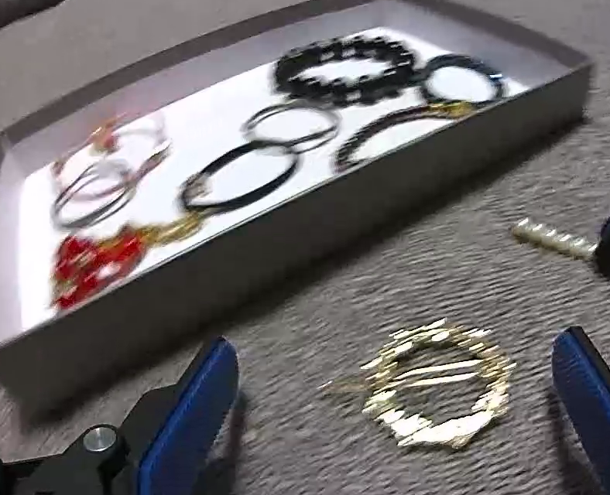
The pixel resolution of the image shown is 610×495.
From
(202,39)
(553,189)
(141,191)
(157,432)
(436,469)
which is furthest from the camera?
(202,39)

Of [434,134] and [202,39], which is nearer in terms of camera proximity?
[434,134]

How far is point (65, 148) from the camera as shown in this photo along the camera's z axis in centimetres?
27.1

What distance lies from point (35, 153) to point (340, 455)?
255 mm

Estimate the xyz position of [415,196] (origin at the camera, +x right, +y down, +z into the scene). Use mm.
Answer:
(41, -19, 176)

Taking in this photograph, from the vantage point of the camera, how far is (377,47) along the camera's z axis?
0.943 feet

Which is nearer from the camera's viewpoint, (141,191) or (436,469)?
(436,469)

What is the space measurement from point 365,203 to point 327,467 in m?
0.089

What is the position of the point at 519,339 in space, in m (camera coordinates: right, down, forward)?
(0.064, 0.029, 0.133)

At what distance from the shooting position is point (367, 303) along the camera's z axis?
15.4cm

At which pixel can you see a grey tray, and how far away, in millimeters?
(273, 277), 161 millimeters

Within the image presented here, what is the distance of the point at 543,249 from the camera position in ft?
0.509

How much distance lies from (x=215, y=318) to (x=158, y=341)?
2.1 centimetres

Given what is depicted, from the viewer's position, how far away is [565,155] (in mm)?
188

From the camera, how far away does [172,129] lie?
0.875ft

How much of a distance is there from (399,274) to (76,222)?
0.159 m

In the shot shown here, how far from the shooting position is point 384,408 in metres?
0.125

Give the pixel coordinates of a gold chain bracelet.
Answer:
[436,393]

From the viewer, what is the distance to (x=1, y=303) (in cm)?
16.6
